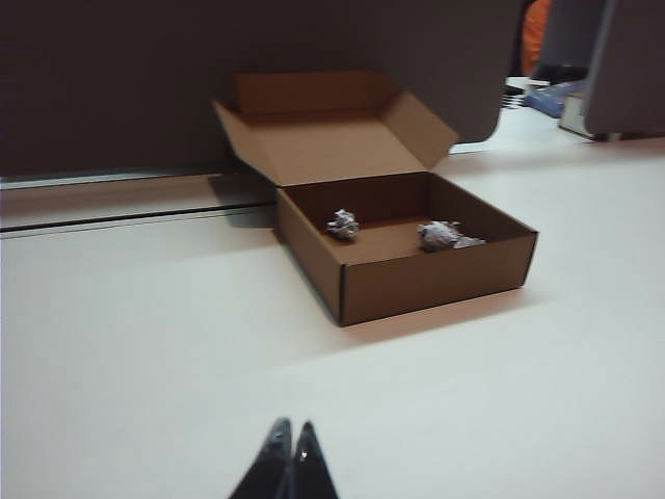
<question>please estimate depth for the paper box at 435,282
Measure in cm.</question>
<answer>42.9 centimeters</answer>
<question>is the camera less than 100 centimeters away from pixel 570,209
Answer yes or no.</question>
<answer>yes</answer>
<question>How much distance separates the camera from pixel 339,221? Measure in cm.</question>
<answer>55.1 centimeters</answer>
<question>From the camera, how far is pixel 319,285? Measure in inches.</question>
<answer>17.6 inches</answer>
